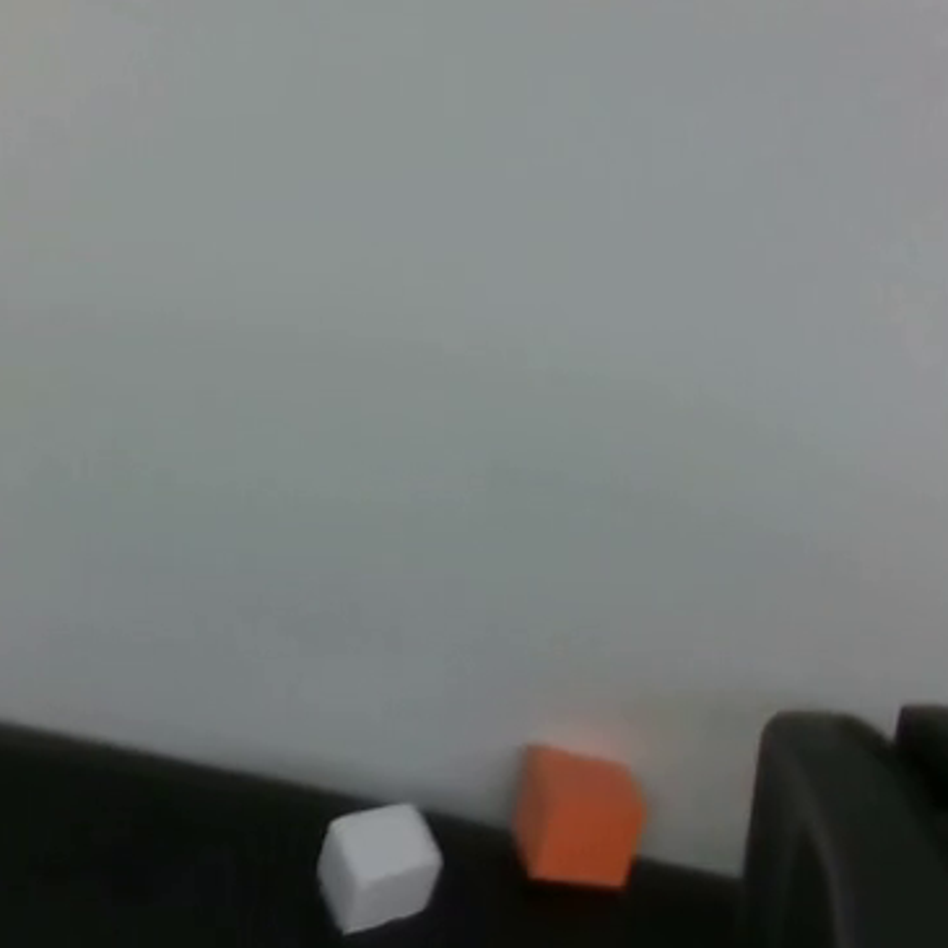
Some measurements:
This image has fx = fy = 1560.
Relative to the camera, the orange cube @ 577,816 sits at a depth of 60cm.
The true width of the white cube @ 380,866 is 5cm.
The camera sees the white cube @ 380,866 at a depth of 57cm.
